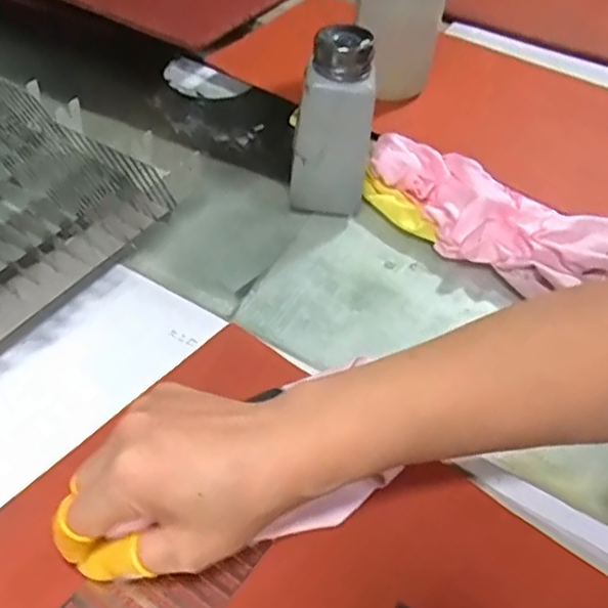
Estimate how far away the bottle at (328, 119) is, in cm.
46.4
